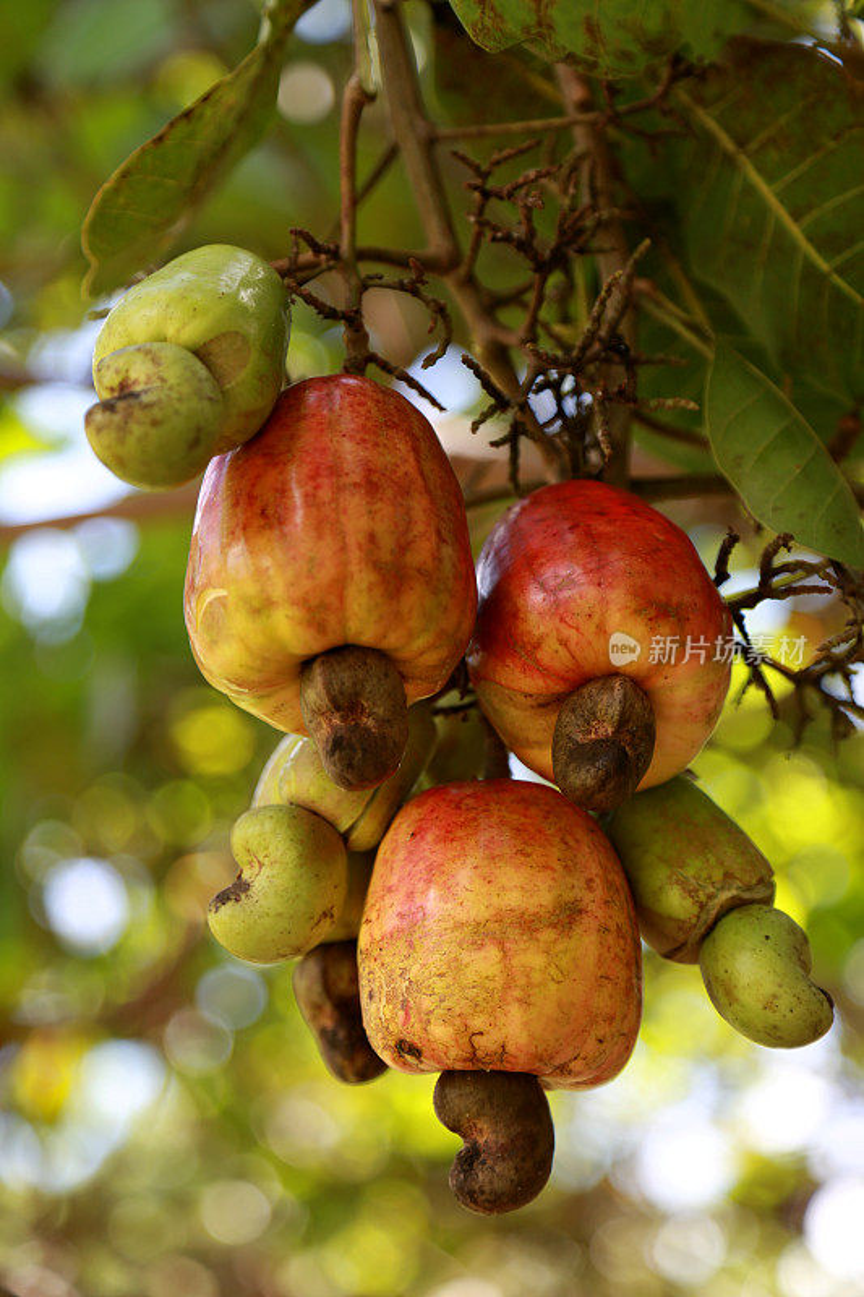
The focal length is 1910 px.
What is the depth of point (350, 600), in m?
0.443
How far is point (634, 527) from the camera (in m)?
0.482
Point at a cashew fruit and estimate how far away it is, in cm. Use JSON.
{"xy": [331, 573], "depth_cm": 44.2}
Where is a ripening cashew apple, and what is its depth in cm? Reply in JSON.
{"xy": [498, 968], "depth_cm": 44.6}
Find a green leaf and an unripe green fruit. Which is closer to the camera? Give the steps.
Green leaf: pixel (778, 461), depth ~ 53.6 cm
Unripe green fruit: pixel (209, 334), depth ~ 44.5 cm
Depths: 44.5 < 53.6
Closer: unripe green fruit
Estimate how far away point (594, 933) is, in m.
0.457
